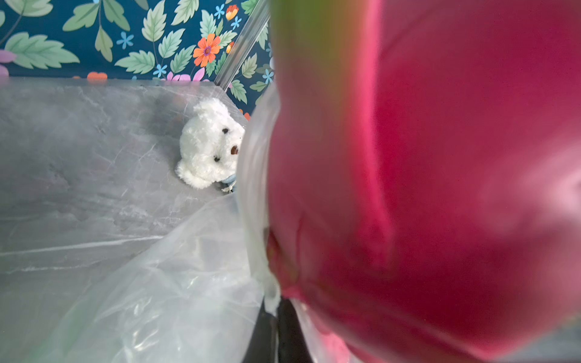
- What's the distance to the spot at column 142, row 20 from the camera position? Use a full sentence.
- The spot at column 142, row 20 lies at roughly 360 millimetres from the camera.
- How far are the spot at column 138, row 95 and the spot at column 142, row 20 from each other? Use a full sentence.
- The direct distance between the spot at column 138, row 95 and the spot at column 142, row 20 works out to 122 millimetres.
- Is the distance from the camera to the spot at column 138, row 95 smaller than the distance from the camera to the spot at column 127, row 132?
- Nope.
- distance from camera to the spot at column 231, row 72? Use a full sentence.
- In this image, the depth of the spot at column 231, row 72 is roughly 629 millimetres.
